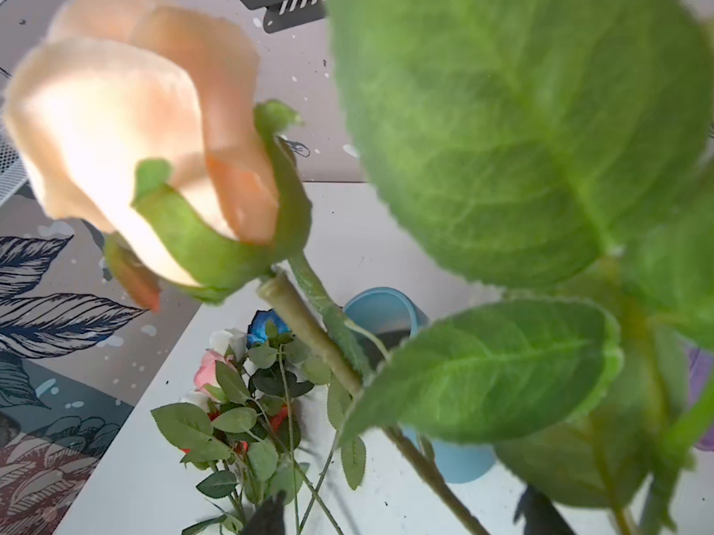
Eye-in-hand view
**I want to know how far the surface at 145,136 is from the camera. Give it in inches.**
3.3 inches

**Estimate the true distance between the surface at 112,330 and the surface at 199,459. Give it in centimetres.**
33.9 centimetres

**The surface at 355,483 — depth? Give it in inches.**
18.9 inches

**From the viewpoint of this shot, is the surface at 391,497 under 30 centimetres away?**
Nope

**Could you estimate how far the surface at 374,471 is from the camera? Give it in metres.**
0.480 metres

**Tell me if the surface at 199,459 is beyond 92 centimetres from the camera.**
Nope

